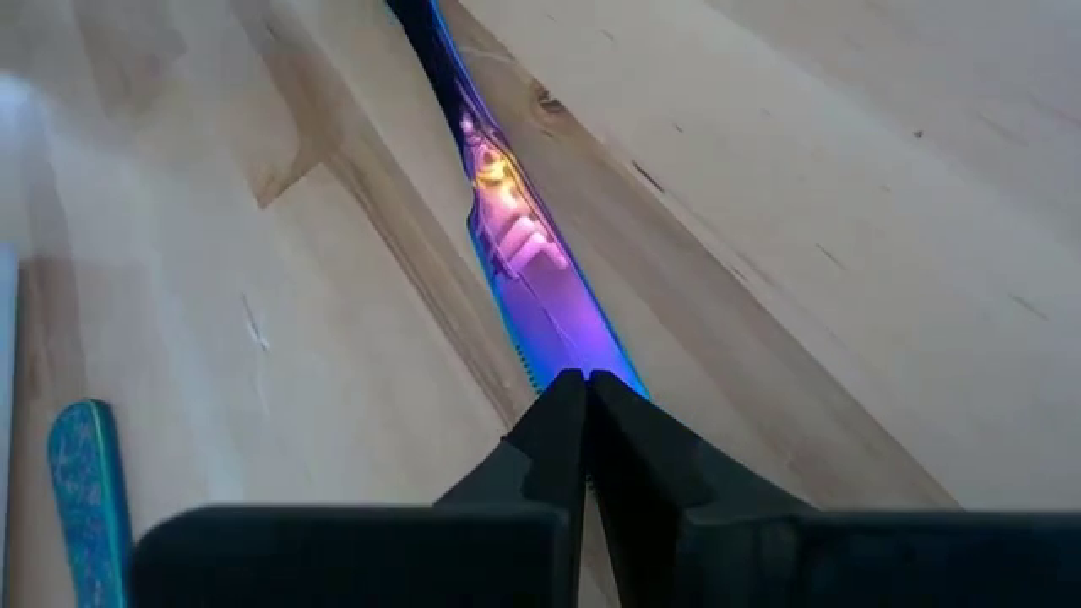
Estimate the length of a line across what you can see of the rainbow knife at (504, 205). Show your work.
Real size ≈ 1.8 cm
Endpoints: (468, 225), (535, 189)
Apparent size = √((535 − 468)² + (225 − 189)²) = 76 px
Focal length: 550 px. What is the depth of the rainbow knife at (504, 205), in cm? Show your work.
Depth = focal length × real size / apparent size = 550 × 1.8 / 76 = 13.0 cm
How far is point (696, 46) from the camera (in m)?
0.14
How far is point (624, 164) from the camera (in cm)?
13.1
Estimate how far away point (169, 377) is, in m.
0.16
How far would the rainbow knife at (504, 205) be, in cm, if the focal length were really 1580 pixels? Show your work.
Depth = focal length × real size / apparent size = 1580 × 1.8 / 76 = 37.4 cm
